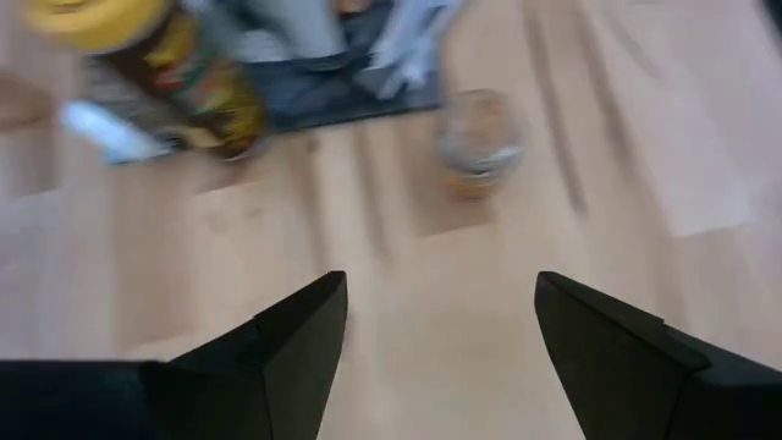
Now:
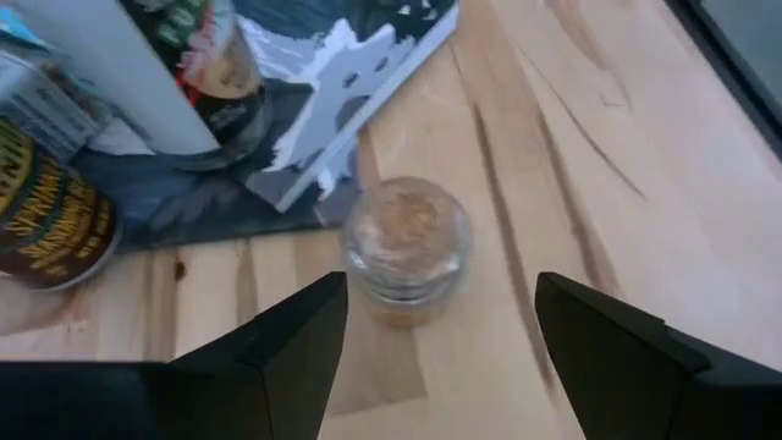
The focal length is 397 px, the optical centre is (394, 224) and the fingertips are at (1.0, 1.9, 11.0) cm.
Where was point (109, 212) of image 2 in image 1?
[261, 105]
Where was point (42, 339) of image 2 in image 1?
[230, 193]
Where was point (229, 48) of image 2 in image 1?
out of view
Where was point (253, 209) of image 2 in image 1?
[362, 99]
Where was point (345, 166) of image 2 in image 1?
[430, 63]
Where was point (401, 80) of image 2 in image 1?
out of view
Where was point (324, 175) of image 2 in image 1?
[412, 71]
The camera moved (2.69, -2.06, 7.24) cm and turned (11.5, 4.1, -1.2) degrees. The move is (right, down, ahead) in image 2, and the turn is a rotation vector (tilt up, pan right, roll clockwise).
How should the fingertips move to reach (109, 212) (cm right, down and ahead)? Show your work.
Match in image 1: (261, 105)
Lens distortion: small
Corrected for the turn = (261, 105) rotated by (-11.5, -4.1, 1.2) degrees = (236, 183)
Disparity in x = 236 - 109 = 127 px
Pixels from centre = 236 - 394 = -158 px
Depth = (focal length × move right - pixels from centre × move ahead) / disparity = (397 × 2.69 - (-158) × 7.24) / 127 = (1067.93 - (-1143.92)) / 127 = 2211.85 / 127 = 17.4 cm
Right of the camera ≈ -12.7 cm
Down from the camera ≈ -0.6 cm
From the fingertips = (right, down, depth) - fingertips = (-12.7, -0.6, 17.4) - (1.0, 1.9, 11.0) = (-13.7, -2.5, 6.4) cm
Between the fingers? no
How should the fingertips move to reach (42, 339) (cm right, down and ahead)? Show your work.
Match in image 1: (230, 193)
Lens distortion: small
Corrected for the turn = (230, 193) rotated by (-11.5, -4.1, 1.2) degrees = (195, 269)
Disparity in x = 195 - 42 = 153 px
Pixels from centre = 195 - 394 = -199 px
Depth = (focal length × move right - pixels from centre × move ahead) / disparity = (397 × 2.69 - (-199) × 7.24) / 153 = (1067.93 - (-1440.76)) / 153 = 2508.69 / 153 = 16.4 cm
Right of the camera ≈ -14.8 cm
Down from the camera ≈ 4.8 cm
From the fingertips = (right, down, depth) - fingertips = (-14.8, 4.8, 16.4) - (1.0, 1.9, 11.0) = (-15.8, 2.9, 5.4) cm
Between the fingers? no
